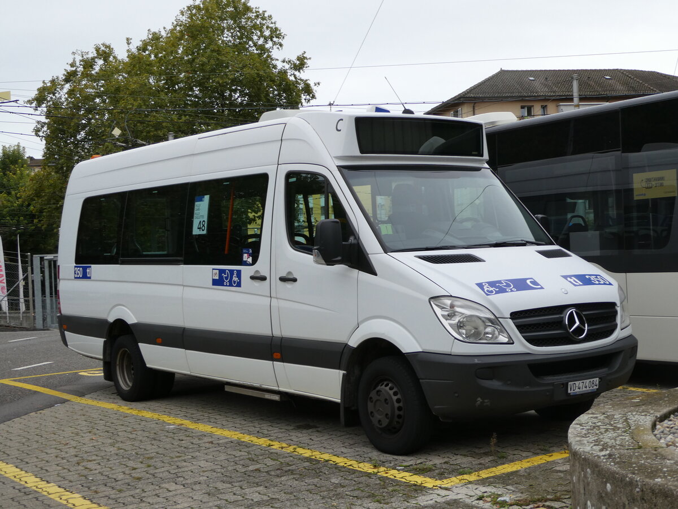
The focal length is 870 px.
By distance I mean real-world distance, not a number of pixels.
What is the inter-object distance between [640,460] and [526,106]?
224 ft

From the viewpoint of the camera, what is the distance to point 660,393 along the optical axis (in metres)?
5.54

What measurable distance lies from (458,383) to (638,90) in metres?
77.2

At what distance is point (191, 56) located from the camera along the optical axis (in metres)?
44.6

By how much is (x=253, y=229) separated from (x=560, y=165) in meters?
3.93

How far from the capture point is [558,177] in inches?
387

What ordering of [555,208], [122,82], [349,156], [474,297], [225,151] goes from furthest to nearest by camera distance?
[122,82] → [555,208] → [225,151] → [349,156] → [474,297]

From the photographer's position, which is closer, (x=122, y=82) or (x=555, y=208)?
(x=555, y=208)

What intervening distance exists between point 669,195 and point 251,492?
5310 millimetres

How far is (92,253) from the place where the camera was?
10391 millimetres

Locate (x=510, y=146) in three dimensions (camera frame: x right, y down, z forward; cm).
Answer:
(205, -129, 1043)

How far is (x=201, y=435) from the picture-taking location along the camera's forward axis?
297 inches

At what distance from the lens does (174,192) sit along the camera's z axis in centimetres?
898

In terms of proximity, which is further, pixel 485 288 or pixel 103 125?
pixel 103 125

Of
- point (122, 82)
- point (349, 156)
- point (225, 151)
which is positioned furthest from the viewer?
point (122, 82)

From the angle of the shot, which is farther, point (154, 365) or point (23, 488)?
point (154, 365)

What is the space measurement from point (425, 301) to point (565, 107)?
189 feet

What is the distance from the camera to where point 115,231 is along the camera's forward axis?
994cm

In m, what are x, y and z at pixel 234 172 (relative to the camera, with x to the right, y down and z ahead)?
(-0.97, -0.75, 8.06)

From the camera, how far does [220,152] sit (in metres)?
8.29

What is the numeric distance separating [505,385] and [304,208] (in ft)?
7.54

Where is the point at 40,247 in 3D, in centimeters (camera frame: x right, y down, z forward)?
(-2463, -54, 7212)

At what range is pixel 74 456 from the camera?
7.03 meters
